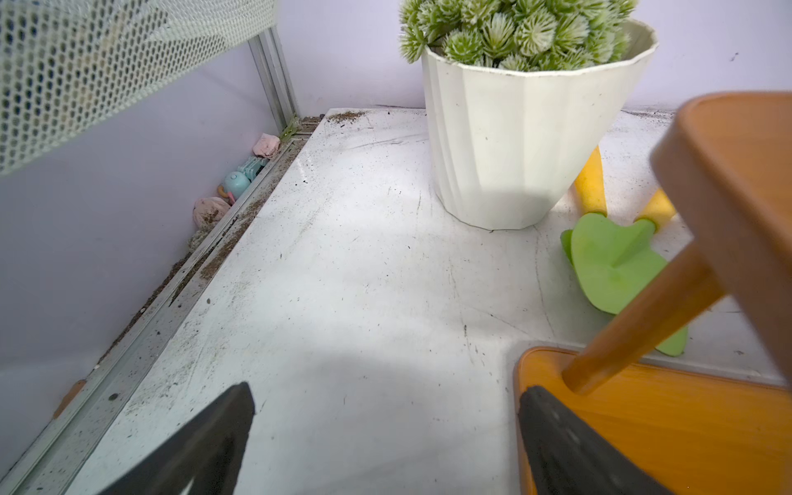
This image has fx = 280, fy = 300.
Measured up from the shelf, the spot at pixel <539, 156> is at 8 cm.
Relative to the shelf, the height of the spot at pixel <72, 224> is 5 cm.
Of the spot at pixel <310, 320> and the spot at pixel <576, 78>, the spot at pixel <310, 320> is lower.
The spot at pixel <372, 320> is 0 cm above the shelf.
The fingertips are 7 cm off the shelf.
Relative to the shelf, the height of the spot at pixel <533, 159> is 8 cm.
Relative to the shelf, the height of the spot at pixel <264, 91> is 3 cm.
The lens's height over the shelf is 18 cm.
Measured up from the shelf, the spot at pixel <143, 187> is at 3 cm.
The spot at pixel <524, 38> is 13 cm above the shelf.
